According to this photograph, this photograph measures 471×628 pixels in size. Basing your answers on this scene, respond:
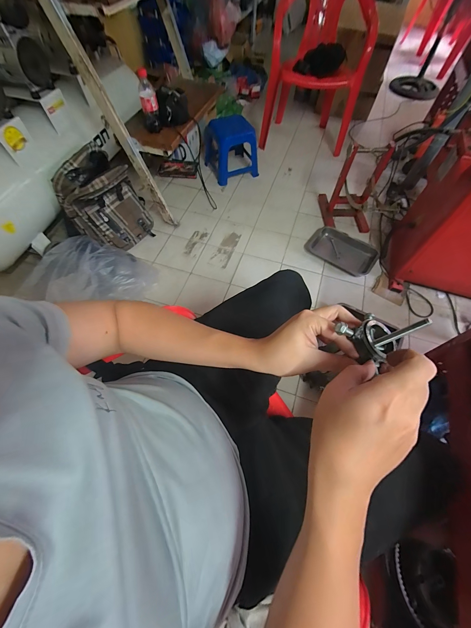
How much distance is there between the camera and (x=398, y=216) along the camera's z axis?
134.8 cm

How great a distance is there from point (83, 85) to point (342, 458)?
1505 mm

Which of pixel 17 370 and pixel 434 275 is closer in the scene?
pixel 17 370

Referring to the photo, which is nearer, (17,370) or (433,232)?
(17,370)

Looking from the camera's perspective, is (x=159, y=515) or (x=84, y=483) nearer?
(x=84, y=483)

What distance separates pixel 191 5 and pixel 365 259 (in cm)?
212.4

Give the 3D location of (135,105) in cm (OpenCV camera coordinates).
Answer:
(-52.9, -110.2, 134.7)

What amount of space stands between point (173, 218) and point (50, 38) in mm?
709

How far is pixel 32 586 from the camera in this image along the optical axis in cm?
13.2

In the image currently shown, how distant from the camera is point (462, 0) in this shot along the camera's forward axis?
4.993 feet

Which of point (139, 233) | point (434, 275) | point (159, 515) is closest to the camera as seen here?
point (159, 515)

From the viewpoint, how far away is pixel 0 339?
0.199 meters

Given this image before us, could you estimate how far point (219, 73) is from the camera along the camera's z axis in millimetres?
1834

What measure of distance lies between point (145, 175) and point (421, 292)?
1329 millimetres

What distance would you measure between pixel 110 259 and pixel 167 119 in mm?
607

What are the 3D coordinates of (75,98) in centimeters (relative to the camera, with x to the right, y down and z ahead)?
(-68.8, -92.4, 109.5)

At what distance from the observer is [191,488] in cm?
27.1

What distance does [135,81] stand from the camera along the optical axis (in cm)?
124.5

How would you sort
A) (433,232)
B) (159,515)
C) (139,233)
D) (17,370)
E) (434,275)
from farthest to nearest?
1. (139,233)
2. (434,275)
3. (433,232)
4. (159,515)
5. (17,370)

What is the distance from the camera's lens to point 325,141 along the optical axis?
173.6cm

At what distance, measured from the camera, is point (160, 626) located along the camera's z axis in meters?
0.175

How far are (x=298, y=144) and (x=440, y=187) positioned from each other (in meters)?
1.034

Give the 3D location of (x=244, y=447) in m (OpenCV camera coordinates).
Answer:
(0.012, 0.194, 0.371)
